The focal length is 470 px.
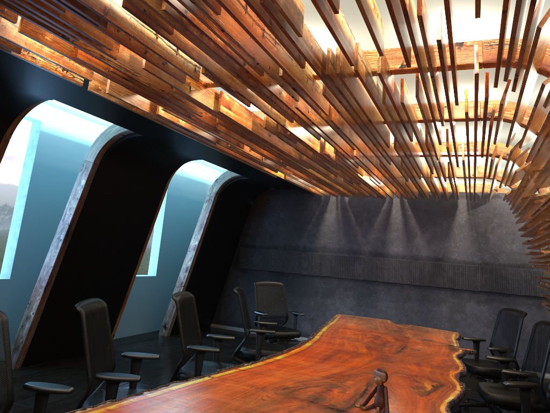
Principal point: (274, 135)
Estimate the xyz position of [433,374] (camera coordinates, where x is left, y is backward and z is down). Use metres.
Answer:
(-1.28, -3.81, 1.93)

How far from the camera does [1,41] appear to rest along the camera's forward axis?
3260mm

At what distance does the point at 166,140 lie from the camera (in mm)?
6388

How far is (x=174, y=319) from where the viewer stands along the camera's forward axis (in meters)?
8.97

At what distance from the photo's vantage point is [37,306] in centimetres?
602

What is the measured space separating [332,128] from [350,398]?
2.43m

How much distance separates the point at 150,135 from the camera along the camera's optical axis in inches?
242

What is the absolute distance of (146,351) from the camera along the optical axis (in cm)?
745

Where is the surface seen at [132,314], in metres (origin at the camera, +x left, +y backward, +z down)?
(2.63, -8.70, 3.29)

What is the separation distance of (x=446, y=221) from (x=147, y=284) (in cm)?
590

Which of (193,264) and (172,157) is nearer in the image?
(172,157)

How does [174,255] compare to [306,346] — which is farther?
[174,255]

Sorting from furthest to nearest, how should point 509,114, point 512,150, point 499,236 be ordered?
point 499,236
point 512,150
point 509,114

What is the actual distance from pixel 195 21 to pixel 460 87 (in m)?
3.44

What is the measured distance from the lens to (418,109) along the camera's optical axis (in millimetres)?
4821

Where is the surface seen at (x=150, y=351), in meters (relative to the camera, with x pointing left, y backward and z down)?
(1.97, -7.47, 3.43)

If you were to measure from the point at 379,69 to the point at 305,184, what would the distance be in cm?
551

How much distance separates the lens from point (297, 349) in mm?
4398

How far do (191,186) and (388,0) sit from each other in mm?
8853

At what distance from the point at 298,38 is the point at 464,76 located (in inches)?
102

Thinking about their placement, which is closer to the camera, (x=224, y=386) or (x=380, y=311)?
(x=224, y=386)

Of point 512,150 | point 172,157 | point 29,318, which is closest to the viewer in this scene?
point 512,150

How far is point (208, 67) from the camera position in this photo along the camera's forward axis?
340cm
